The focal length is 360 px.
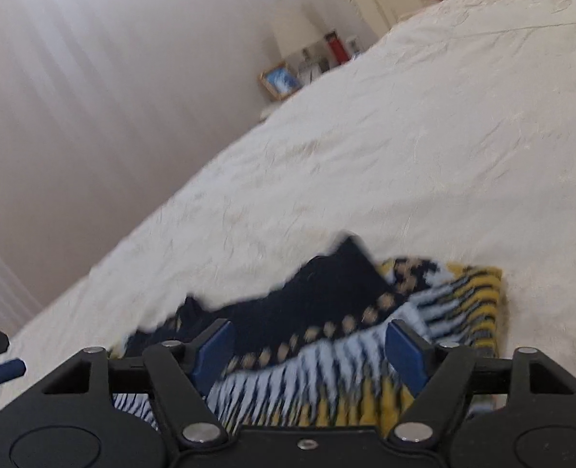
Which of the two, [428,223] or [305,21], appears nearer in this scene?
[428,223]

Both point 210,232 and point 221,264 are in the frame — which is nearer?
point 221,264

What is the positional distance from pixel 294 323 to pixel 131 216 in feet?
4.067

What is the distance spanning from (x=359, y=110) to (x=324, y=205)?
285 mm

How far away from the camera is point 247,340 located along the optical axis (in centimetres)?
30.2

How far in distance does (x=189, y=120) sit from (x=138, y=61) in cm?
34.5

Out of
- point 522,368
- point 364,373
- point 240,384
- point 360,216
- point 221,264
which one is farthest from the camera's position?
point 221,264

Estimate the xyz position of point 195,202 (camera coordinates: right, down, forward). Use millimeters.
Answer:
(-174, -60, 657)

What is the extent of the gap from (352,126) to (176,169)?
1.038 meters

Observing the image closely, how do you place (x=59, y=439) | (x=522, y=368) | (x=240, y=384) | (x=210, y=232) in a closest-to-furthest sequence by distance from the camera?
1. (x=59, y=439)
2. (x=522, y=368)
3. (x=240, y=384)
4. (x=210, y=232)

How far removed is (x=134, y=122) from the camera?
129.6 cm

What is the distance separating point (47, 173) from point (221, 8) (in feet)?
3.406

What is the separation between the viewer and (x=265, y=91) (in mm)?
1597

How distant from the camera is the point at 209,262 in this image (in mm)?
449

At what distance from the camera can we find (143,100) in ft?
4.272

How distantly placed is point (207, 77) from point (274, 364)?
1.456m

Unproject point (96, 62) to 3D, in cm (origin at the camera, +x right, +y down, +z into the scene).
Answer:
(-76.7, -67.9, 115.3)

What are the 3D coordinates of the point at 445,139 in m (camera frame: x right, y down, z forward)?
(0.187, -0.115, 0.390)

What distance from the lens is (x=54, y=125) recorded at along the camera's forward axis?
1.106m

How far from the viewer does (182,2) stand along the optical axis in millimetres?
1296

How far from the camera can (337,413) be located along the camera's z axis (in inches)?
7.63

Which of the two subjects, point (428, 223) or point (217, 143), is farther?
point (217, 143)

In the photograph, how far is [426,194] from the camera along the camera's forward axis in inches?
12.81
